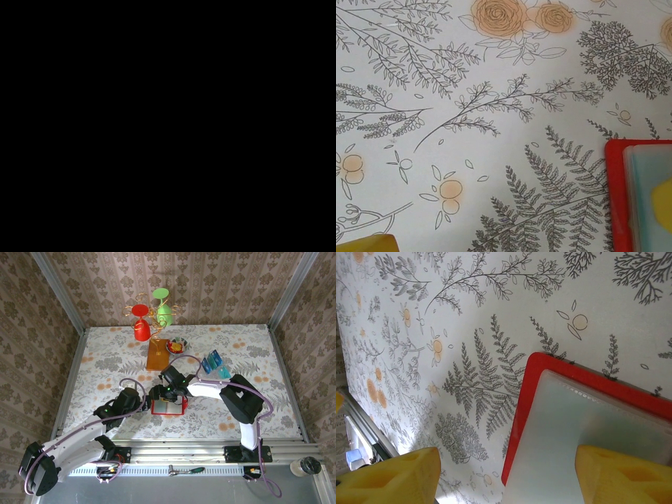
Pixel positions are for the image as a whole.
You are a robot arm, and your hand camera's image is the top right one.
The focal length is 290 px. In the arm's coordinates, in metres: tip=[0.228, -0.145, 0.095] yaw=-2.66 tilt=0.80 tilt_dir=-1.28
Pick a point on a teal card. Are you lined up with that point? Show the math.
Teal card: at (653, 247)
Spot straight below the gripper: (517, 243)
Offset right in the picture ≈ 0.080 m
Offset up in the picture ≈ -0.003 m
Picture right, in the arm's axes = (cos(yaw), sin(yaw)) = (cos(-2.66), sin(-2.66)) = (-0.886, -0.463)
Picture up, in the arm's axes = (-sin(yaw), cos(yaw)) = (0.463, -0.886)
Move = offset right × picture right + offset up × picture up = 0.080 × (-0.886, -0.463) + (-0.003) × (0.463, -0.886) = (-0.072, -0.034) m
New position = tip + move = (0.228, -0.145) + (-0.072, -0.034) = (0.156, -0.179) m
Distance to move = √((-0.072)² + (-0.034)²) = 0.080 m
Lined up (within 0.02 m)? 0.080 ≥ 0.02, so no
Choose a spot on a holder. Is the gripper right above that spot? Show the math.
Holder: at (615, 221)
Spot straight below the gripper: (517, 243)
Offset right in the picture ≈ 0.059 m
Offset up in the picture ≈ 0.012 m
Picture right, in the arm's axes = (cos(yaw), sin(yaw)) = (cos(-2.66), sin(-2.66)) = (-0.886, -0.463)
Picture up, in the arm's axes = (-sin(yaw), cos(yaw)) = (0.463, -0.886)
Move = offset right × picture right + offset up × picture up = 0.059 × (-0.886, -0.463) + 0.012 × (0.463, -0.886) = (-0.047, -0.038) m
New position = tip + move = (0.228, -0.145) + (-0.047, -0.038) = (0.181, -0.183) m
Distance to move = √((-0.047)² + (-0.038)²) = 0.060 m
Lined up (within 0.02 m)? 0.060 ≥ 0.02, so no
